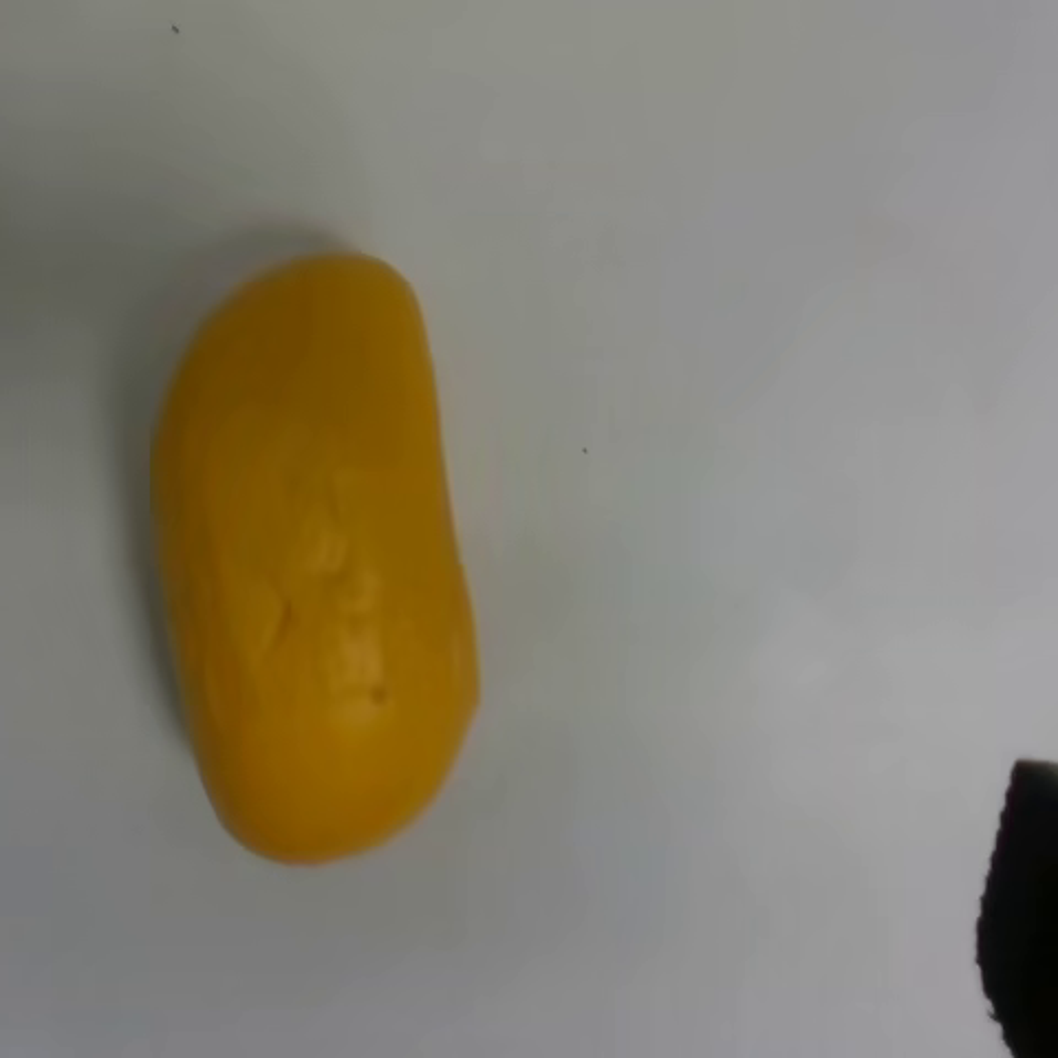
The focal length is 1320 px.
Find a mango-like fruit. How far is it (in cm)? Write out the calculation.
Position in the image: (311, 578)
Opposite edges: (264, 276), (357, 852)
Span in the image = √((357 - 264)² + (852 - 276)²) = 583 px
Actual span ≈ 10.8 cm
Distance = focal length × actual span / span in the image = 1320 × 10.8 / 583 = 24.5 cm
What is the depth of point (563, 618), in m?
0.286
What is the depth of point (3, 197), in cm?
27.1
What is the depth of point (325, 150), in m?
0.272
